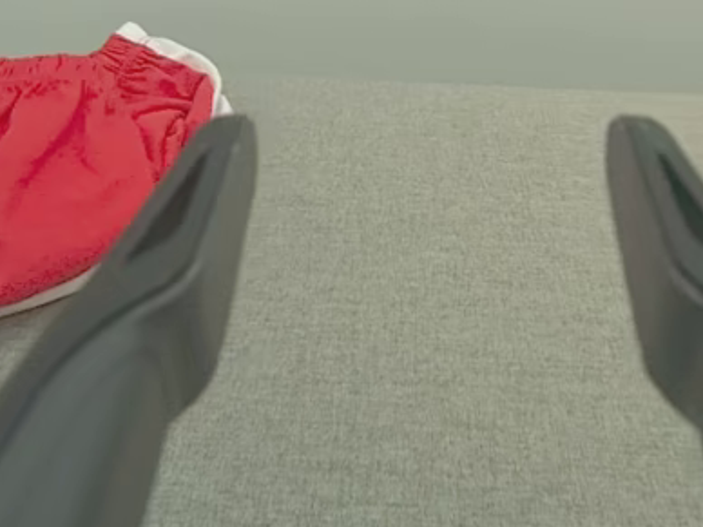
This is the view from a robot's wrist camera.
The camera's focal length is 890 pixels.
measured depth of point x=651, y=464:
10.9in
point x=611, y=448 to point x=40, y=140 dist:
8.8in
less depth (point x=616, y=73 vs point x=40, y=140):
point x=40, y=140
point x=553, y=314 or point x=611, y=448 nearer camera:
point x=611, y=448
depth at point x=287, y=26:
30.9in
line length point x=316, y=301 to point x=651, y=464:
4.9in
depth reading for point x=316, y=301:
13.0in
